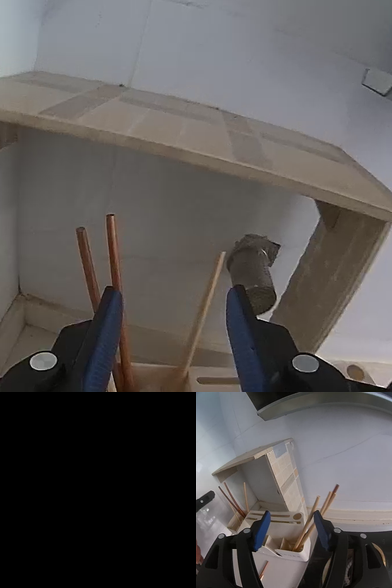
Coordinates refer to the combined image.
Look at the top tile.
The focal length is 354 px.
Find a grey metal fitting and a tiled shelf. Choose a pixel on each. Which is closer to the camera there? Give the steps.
Grey metal fitting: at (251, 271), depth ≈ 31.9 cm
Tiled shelf: at (168, 130), depth ≈ 18.6 cm
Compare the depths: 18.6 < 31.9
Closer to the camera: tiled shelf
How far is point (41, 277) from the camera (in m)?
0.393
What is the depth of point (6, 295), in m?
0.366
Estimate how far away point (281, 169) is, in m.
0.174
